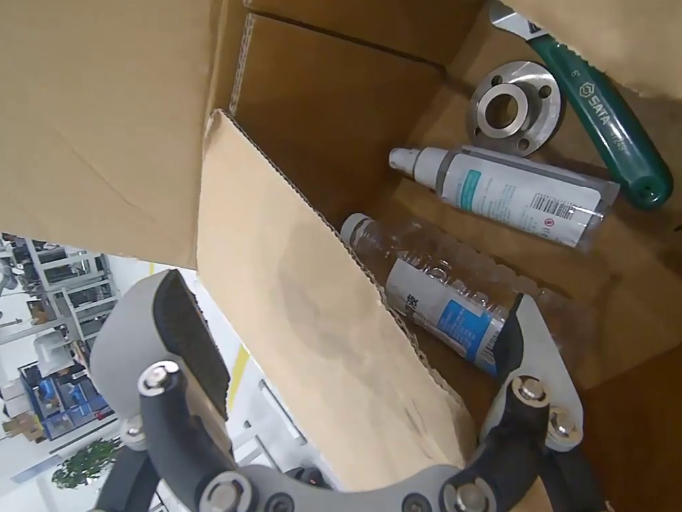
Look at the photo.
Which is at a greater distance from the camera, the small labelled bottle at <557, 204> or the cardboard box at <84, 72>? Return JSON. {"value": "small labelled bottle"}
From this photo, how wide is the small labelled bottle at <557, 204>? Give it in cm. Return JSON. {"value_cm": 3.6}
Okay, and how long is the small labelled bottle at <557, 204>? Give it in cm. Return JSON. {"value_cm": 13.5}
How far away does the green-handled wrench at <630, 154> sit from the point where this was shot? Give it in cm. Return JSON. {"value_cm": 15.8}
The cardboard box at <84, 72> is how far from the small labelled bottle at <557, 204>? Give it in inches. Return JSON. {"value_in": 9.0}
